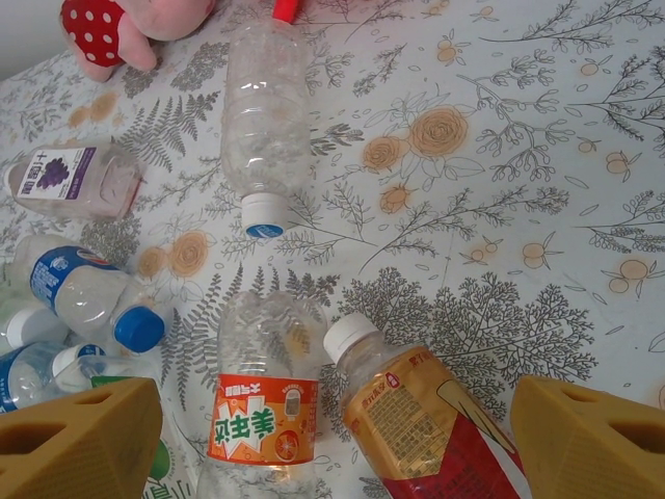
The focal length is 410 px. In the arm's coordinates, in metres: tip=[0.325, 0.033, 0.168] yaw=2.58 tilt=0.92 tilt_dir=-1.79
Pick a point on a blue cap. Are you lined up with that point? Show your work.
Blue cap: pixel (139, 326)
Spot straight below the gripper: (427, 405)
Gap right in the image ≈ -0.204 m
Gap up in the image ≈ 0.055 m
Image right, in the arm's axes = (cos(yaw), sin(yaw)) = (cos(2.58), sin(2.58)) = (-0.846, 0.533)
Image up, in the arm's axes = (-sin(yaw), cos(yaw)) = (-0.533, -0.846)
Move = gap right · image right + gap up · image up = -0.204 · (-0.846, 0.533) + 0.055 · (-0.533, -0.846) = (0.143, -0.155) m
Goal = tip + move = (0.325, 0.033) + (0.143, -0.155) = (0.468, -0.122) m
Distance to move = √(0.143² + (-0.155)²) = 0.211 m
Lined up (within 0.02 m)? 0.211 ≥ 0.02, so no
